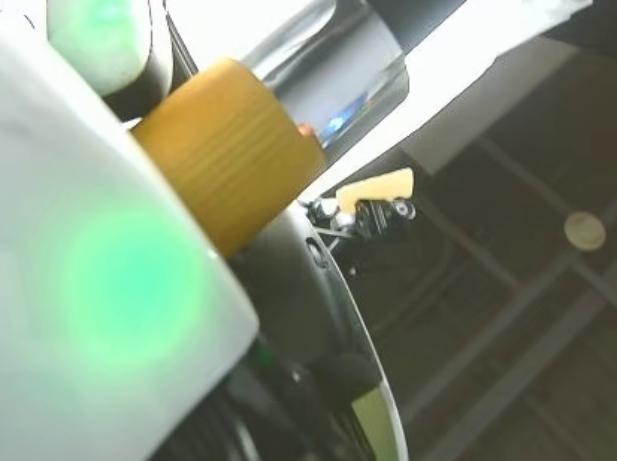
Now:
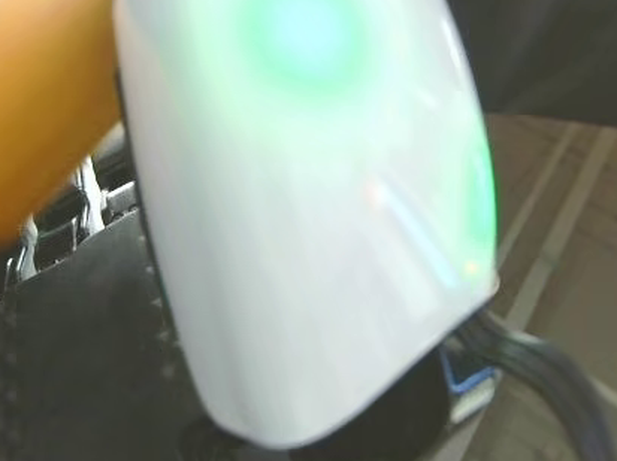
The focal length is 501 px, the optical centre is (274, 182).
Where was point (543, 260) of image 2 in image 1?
out of view
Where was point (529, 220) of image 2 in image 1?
out of view
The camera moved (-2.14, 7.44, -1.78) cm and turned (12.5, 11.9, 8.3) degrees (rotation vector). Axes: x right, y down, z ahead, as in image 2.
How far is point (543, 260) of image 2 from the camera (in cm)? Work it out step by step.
In image 1: out of view, so can't triangulate
Depth by eye ≈ 262.8 cm
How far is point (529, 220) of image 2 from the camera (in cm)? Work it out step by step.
In image 1: out of view, so can't triangulate
Depth by eye ≈ 272.9 cm
